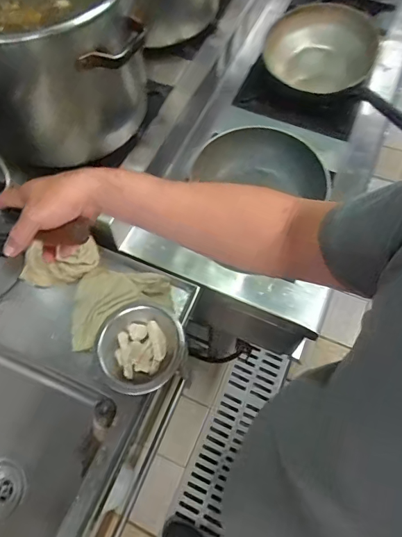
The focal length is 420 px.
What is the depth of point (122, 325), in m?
0.707
